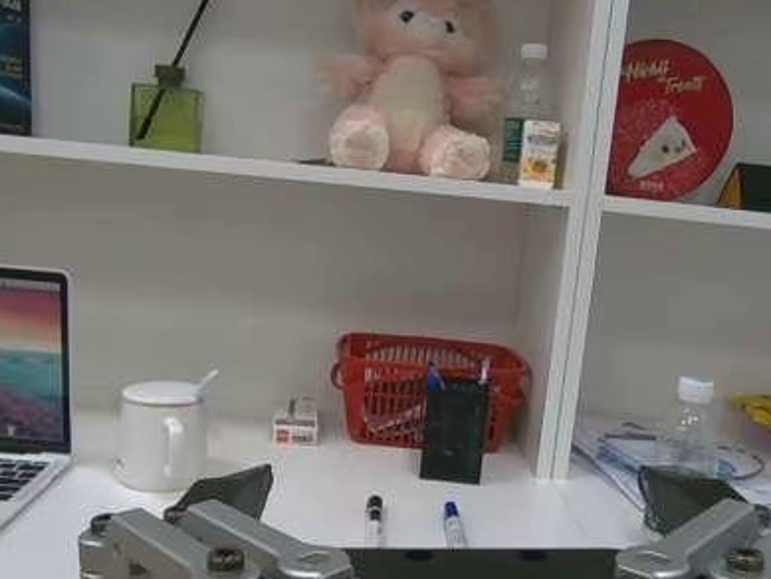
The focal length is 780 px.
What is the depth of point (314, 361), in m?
1.147
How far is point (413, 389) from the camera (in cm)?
98.1
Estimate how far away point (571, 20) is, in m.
0.963
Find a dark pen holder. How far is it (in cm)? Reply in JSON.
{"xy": [454, 427], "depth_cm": 89.1}
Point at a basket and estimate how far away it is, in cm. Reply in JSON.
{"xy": [389, 389], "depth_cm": 97.8}
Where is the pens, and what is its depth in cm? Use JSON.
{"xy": [454, 524], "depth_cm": 77.1}
